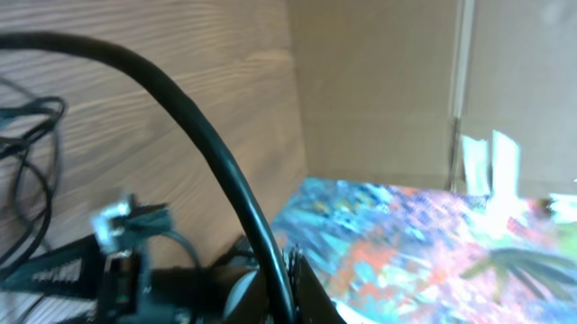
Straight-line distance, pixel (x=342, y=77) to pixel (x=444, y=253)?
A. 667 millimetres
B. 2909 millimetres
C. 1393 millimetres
A
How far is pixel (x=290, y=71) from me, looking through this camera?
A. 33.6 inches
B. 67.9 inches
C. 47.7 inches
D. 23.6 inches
A
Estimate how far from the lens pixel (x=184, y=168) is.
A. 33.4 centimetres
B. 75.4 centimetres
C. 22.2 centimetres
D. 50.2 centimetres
D
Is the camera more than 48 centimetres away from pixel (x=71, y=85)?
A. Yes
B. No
B
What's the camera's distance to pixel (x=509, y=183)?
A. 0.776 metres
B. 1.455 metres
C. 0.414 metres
A
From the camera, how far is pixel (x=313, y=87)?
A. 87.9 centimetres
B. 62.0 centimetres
A
